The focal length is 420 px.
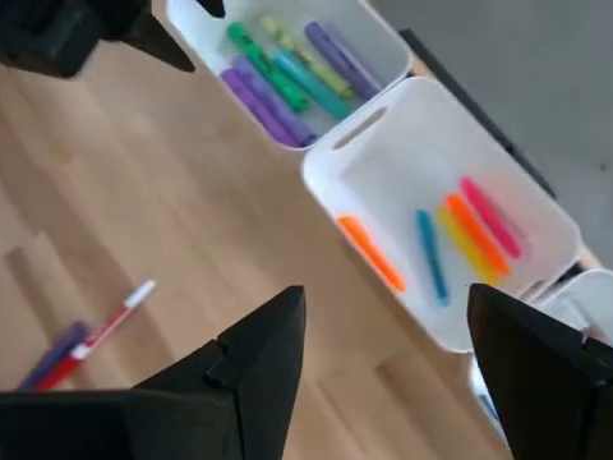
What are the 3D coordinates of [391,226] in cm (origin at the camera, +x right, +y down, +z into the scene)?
(8.0, -0.3, 38.1)

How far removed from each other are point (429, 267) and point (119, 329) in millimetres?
288

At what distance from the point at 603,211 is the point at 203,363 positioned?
1432 mm

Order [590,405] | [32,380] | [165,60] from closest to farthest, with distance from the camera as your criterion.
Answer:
[590,405] < [165,60] < [32,380]

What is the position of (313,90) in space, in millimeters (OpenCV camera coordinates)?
(8, -137, 408)

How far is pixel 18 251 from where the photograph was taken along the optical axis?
425 mm

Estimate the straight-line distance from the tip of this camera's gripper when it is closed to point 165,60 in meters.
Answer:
0.241

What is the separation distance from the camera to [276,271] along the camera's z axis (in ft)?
1.279

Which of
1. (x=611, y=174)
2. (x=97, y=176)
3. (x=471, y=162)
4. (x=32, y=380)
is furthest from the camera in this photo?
(x=611, y=174)

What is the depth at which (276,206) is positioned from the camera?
405 mm

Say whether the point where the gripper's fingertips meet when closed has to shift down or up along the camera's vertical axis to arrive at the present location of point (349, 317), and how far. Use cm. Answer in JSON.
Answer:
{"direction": "down", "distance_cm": 6.0}

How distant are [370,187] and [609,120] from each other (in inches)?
50.39

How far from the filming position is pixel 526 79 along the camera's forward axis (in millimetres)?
1300

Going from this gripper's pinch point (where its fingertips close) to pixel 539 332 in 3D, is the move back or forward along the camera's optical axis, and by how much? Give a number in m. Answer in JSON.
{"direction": "back", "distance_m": 0.036}

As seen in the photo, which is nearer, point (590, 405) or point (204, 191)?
point (590, 405)

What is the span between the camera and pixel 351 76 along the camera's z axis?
0.404m

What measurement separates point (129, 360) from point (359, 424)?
21.2cm

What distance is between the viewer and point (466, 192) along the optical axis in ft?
1.232

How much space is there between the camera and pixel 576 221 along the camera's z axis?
1166 mm

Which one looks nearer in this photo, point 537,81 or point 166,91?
point 166,91

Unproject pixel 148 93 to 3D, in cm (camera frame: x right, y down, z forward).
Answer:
(-16.3, -14.2, 45.0)

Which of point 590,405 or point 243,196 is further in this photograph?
point 243,196

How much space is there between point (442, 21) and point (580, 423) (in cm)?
159.3

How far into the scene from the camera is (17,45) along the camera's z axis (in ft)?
0.687

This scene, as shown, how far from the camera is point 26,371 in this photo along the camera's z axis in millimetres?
396

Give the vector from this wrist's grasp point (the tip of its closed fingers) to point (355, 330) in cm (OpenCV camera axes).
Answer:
(2.2, 7.1, 26.1)

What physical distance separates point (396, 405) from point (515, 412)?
297mm
